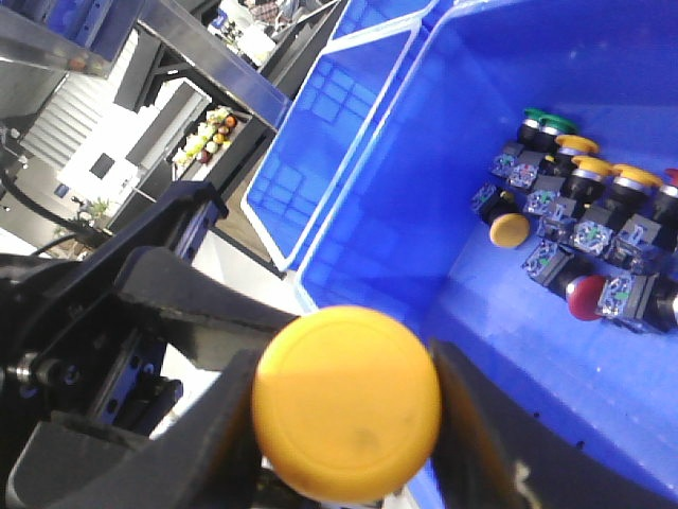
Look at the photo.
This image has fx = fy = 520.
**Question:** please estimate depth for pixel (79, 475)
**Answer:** approx. 130 mm

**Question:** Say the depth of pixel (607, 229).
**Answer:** approx. 410 mm

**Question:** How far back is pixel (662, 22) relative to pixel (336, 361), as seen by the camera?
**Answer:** approx. 238 mm

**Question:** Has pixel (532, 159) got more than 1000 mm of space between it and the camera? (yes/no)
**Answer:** no

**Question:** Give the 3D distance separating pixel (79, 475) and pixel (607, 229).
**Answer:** approx. 398 mm

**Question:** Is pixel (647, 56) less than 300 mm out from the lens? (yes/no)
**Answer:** no

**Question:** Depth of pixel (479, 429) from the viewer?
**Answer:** approx. 82 mm

